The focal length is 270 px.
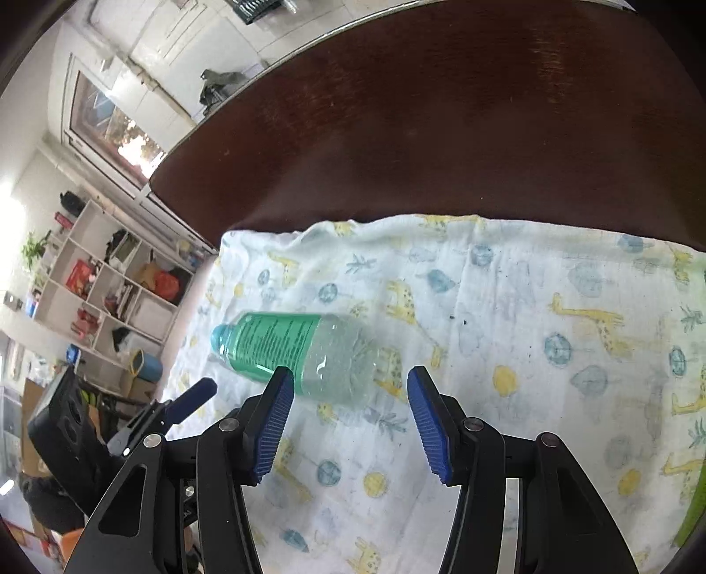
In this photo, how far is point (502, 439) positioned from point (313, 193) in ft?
0.779

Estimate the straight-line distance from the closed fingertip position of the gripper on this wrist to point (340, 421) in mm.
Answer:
72

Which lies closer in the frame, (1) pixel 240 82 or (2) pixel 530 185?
(2) pixel 530 185

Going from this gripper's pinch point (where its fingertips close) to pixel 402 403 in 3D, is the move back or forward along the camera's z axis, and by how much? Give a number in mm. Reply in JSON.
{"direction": "forward", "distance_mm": 38}

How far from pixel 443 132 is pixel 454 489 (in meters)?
0.218

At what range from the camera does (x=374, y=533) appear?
0.130m

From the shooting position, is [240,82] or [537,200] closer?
[537,200]

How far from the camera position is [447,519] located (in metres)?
0.117

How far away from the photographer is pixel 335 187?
0.221 meters

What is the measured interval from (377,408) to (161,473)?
0.143 m

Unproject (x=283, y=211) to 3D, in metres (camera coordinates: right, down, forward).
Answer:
(-0.073, -0.098, 0.276)

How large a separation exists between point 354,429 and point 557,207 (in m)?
0.218

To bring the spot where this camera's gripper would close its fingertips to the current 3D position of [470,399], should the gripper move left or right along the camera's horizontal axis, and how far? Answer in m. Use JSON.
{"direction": "right", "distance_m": 0.072}

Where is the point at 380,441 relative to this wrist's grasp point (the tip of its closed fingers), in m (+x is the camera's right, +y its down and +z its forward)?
(0.018, 0.055, 0.033)

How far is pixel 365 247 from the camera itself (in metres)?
0.241

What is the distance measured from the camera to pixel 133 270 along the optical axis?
4.847 feet

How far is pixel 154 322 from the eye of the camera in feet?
5.244

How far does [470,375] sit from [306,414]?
0.125 metres

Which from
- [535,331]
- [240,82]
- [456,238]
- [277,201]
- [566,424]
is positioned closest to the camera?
[566,424]

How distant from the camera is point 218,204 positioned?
0.301 m

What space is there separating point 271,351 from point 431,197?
0.164 m

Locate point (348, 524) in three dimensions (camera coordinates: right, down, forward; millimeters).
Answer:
(-1, 152, 140)

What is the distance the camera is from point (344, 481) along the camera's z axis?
0.158 metres

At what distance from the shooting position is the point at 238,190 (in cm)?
26.3

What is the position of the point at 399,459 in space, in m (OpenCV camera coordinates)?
(0.031, 0.100, 0.150)

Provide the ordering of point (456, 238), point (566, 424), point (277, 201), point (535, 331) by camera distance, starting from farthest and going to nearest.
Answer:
point (277, 201) → point (456, 238) → point (535, 331) → point (566, 424)

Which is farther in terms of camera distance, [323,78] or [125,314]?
[125,314]
